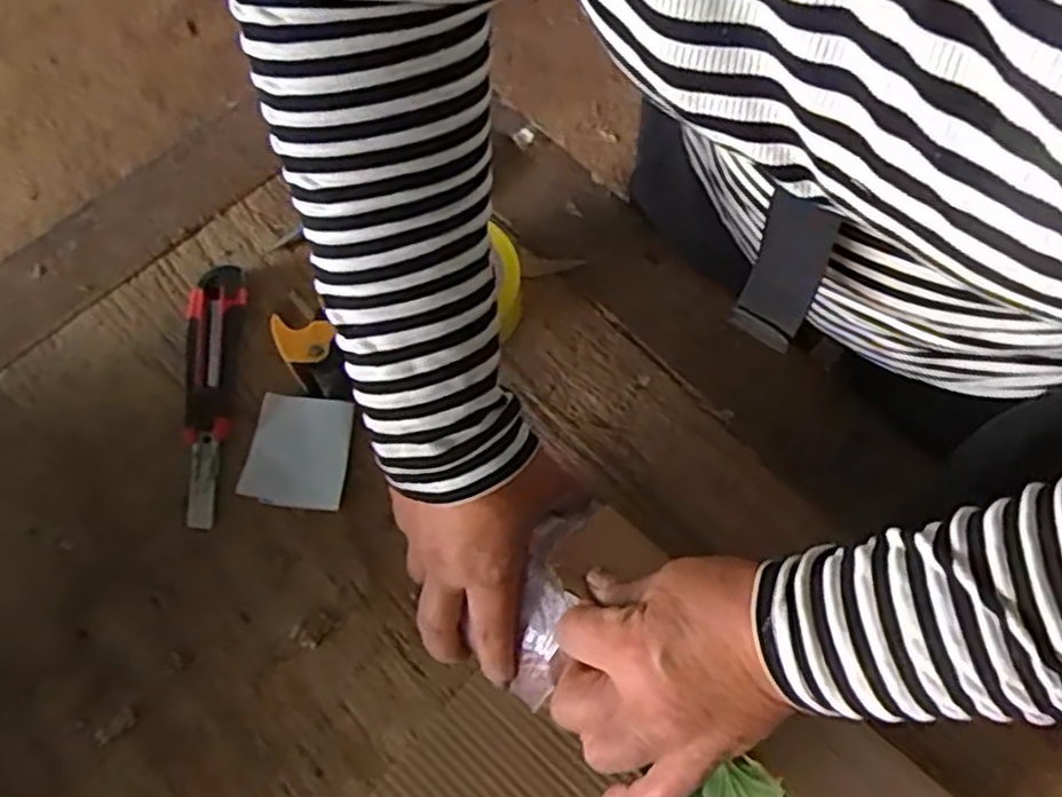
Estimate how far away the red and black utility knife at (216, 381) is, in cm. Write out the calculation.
Edge pixels: (221, 266), (188, 527)
True size across the line of sight ≈ 19.1 cm
Size in pixels = √((221 - 188)² + (527 - 266)²) = 263 px
Focal length ≈ 780 px
Distance from the camera = focal length · true size / size in pixels = 780 · 19.1 / 263 = 56.6 cm
